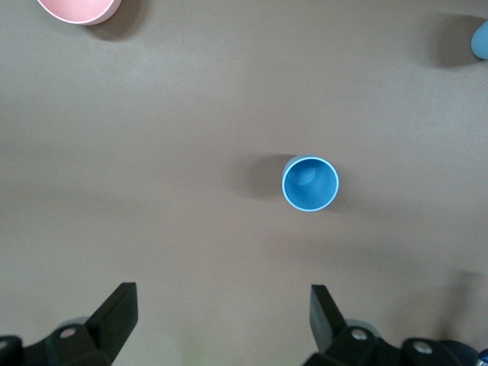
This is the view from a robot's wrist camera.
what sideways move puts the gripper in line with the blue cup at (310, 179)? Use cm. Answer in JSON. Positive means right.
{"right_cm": 12.6}
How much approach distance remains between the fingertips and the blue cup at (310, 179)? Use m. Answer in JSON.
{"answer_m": 0.353}
